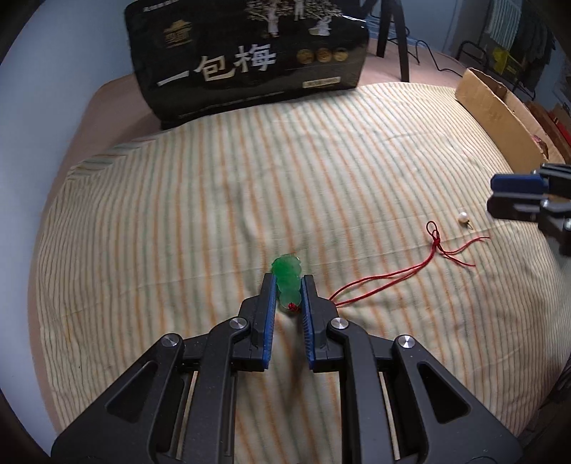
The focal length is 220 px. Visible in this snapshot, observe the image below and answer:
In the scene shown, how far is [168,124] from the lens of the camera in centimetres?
18.4

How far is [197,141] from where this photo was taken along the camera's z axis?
170mm

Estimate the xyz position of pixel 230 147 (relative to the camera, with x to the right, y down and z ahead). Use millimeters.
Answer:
(-45, -62, 166)

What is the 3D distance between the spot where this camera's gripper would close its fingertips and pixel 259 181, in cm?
7.0

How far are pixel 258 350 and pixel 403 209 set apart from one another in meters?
0.130

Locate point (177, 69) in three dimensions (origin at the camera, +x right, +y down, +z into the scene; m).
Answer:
(-0.095, -0.136, 0.139)

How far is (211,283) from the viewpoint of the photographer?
11.9 cm

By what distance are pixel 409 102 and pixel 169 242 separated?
11.24 inches

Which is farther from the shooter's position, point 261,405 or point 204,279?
point 204,279

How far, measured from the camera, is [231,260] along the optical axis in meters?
0.125

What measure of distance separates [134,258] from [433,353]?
0.206 metres

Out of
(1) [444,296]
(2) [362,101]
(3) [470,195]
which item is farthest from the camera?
(2) [362,101]

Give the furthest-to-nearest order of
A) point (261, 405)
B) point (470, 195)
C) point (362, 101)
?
point (362, 101) > point (470, 195) > point (261, 405)

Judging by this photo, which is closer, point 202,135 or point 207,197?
point 207,197

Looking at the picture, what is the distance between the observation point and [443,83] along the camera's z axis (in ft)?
0.855

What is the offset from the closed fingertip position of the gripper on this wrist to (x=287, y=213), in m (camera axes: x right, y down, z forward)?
(0.001, -0.042, 0.009)

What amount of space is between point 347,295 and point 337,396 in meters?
0.060

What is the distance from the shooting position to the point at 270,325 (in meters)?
0.081

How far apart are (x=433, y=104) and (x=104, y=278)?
0.393 meters

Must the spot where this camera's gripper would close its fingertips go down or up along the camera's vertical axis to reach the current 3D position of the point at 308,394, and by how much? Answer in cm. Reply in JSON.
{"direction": "down", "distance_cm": 5.6}

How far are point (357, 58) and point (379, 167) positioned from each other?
0.446 feet

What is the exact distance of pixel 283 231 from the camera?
0.438ft

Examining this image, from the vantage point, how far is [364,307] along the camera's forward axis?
0.368ft

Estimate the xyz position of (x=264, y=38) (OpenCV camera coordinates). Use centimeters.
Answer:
(-1.9, -17.1, 14.6)

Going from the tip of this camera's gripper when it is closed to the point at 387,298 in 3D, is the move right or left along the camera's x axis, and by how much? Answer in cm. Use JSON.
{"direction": "right", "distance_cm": 5.9}

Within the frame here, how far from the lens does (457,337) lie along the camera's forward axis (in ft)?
0.320

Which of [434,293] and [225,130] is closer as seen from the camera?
[434,293]
